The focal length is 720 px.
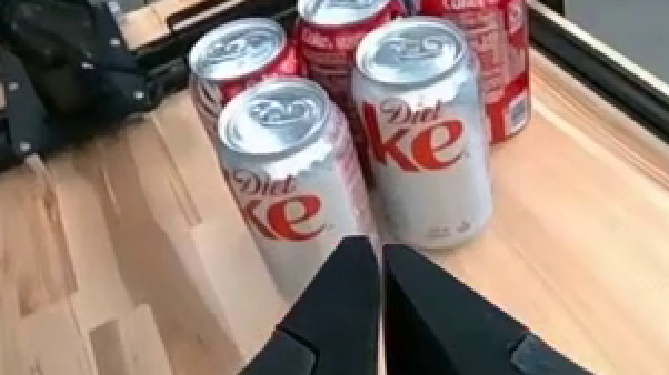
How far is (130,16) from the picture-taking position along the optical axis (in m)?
0.788

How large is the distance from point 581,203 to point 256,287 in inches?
8.42

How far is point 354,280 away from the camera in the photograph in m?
0.088

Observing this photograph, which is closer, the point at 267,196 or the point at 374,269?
the point at 374,269

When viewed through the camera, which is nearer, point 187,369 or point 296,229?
point 296,229

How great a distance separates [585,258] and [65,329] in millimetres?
342

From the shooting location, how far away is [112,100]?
64.1 cm

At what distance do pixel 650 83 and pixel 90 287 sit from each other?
433mm

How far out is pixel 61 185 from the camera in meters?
0.608

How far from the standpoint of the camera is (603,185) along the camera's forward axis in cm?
43.1

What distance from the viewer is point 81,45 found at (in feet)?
2.004

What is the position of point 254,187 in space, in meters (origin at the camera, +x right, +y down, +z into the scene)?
(-0.037, 0.000, 0.333)

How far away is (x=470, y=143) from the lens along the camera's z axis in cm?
36.4

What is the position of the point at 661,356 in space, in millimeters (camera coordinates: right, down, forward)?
(160, 83, 360)

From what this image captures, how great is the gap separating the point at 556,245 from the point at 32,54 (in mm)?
438

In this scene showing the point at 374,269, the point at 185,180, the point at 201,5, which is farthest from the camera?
the point at 201,5

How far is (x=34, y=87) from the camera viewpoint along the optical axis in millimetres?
627

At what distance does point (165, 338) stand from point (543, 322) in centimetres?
24.0

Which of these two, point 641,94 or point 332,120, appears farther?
point 641,94

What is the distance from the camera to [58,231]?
1.859 ft

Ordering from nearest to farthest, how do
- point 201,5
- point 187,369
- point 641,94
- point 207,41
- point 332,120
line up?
point 332,120 < point 207,41 < point 187,369 < point 641,94 < point 201,5

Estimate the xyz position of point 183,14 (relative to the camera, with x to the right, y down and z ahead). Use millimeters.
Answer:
(-162, -185, 758)

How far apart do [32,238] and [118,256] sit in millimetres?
87
